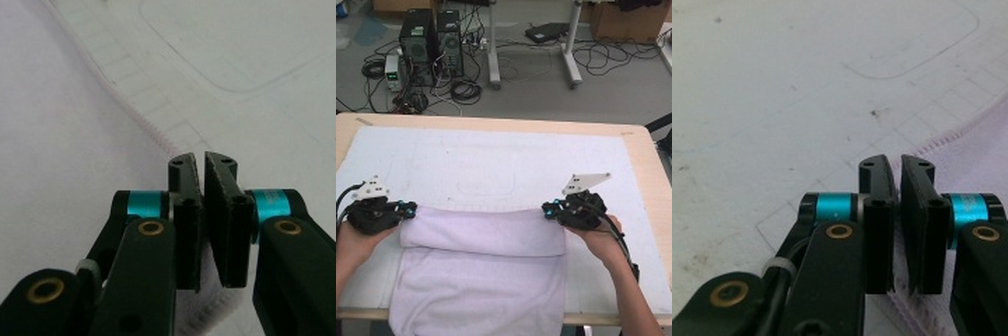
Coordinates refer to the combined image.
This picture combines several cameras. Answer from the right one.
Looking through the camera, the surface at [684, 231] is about 0.154 m away.
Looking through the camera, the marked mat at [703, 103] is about 0.203 m away.
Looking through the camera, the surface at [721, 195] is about 0.165 m away.
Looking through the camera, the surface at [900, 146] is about 0.186 m away.
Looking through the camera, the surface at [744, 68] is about 0.223 m away.
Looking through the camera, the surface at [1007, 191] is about 0.166 m away.
